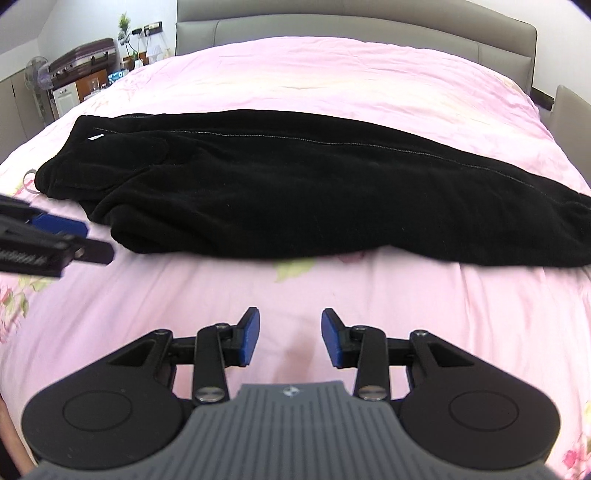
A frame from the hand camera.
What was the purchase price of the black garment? The price of the black garment cannot be determined from the photo.
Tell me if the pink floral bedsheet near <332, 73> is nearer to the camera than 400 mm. No.
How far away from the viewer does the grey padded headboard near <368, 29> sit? 893 mm.
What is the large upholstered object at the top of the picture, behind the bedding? A grey padded headboard.
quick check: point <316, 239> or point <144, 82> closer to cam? Point <316, 239>.
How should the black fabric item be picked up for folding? Grip an edge firmly and lift gently.
